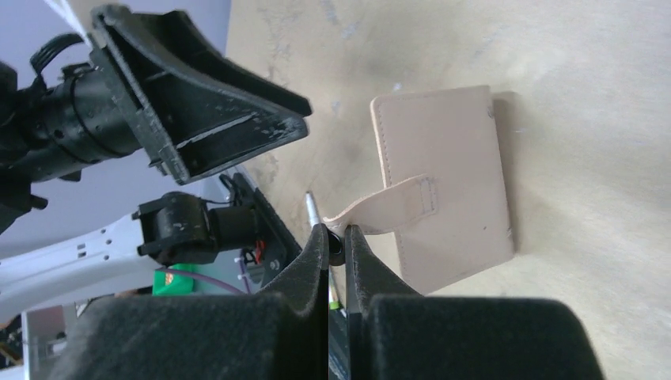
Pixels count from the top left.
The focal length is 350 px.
Prompt: Quick one: depth of point (309, 112), in inches? Tell me briefly.
Response: Approximately 10.5 inches.

Prompt: depth of point (130, 33)
In inches, please. Answer in a sentence.
Response: I'd say 6.8 inches.

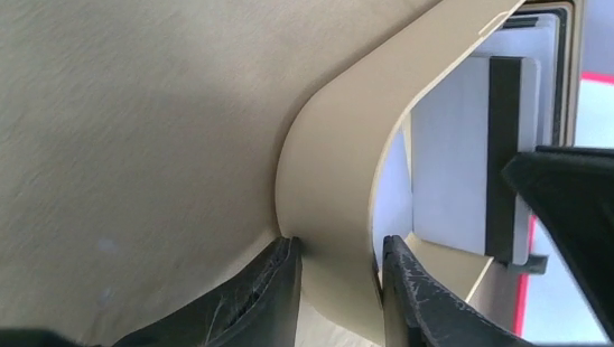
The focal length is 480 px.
Prompt: Quick one: depth of point (72, 136), in inches? Tell me briefly.
Response: Approximately 4.4 inches.

Prompt: depth of point (301, 184)
In inches, please. Answer in a sentence.
Response: I'd say 5.8 inches.

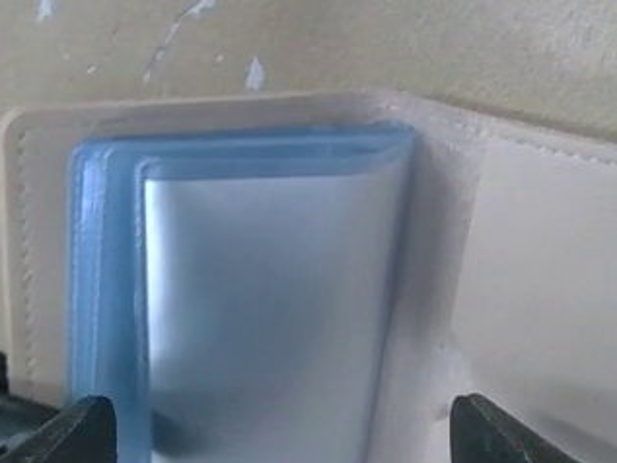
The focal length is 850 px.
Prompt: Quick one: depth of point (191, 152), in inches? Tell me briefly.
Response: Approximately 5.5 inches.

Prompt: depth of point (47, 164)
In inches, please. Answer in a sentence.
Response: I'd say 5.4 inches.

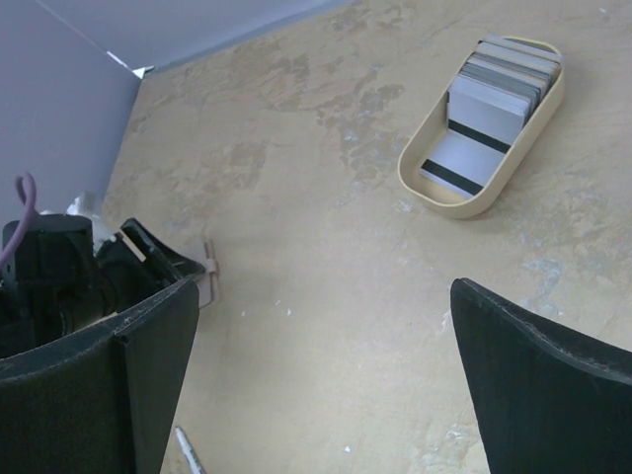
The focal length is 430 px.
Prompt: Quick one: depth of point (120, 413), in inches? Tell me briefly.
Response: Approximately 3.7 inches.

Prompt: depth of point (609, 323)
In inches, please. Answer in a sentence.
Response: I'd say 13.4 inches.

